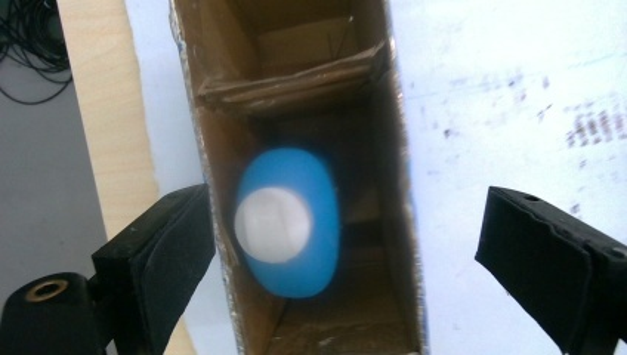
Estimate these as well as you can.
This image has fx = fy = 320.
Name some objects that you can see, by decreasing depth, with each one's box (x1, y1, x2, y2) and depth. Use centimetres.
1. brown cardboard box: [172, 0, 426, 354], 17.3 cm
2. blue plastic bottle: [235, 148, 340, 297], 13.2 cm

